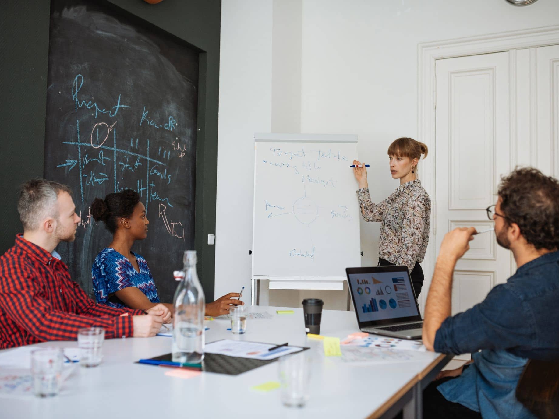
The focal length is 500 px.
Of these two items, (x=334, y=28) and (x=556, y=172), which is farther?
(x=334, y=28)

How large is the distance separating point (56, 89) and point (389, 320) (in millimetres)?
2100

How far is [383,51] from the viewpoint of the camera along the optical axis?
13.5ft

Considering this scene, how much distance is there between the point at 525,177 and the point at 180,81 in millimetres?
2870

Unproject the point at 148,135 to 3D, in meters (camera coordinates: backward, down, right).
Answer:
(-3.38, -0.50, -0.88)

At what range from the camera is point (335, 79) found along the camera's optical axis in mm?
4277

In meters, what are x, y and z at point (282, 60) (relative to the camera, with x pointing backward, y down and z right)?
(-4.11, -1.22, 0.03)

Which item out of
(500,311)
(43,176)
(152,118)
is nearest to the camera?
(500,311)

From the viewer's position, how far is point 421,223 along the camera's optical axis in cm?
314

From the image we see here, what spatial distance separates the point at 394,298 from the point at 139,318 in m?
0.92

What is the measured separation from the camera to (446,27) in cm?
390

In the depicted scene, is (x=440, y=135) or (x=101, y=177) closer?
(x=101, y=177)

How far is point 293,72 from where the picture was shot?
4.26 metres

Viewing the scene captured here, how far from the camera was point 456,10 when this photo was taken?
386 cm

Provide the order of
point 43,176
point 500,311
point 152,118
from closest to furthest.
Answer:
point 500,311 → point 43,176 → point 152,118

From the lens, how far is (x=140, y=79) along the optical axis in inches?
131

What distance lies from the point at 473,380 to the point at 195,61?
126 inches

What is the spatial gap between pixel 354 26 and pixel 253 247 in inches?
83.8

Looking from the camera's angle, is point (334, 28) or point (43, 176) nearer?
point (43, 176)

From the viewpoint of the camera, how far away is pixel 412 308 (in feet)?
6.34

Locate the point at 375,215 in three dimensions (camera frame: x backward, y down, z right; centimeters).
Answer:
(-348, 4, 67)

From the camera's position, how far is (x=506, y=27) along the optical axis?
146 inches

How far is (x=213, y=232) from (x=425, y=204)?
169 centimetres
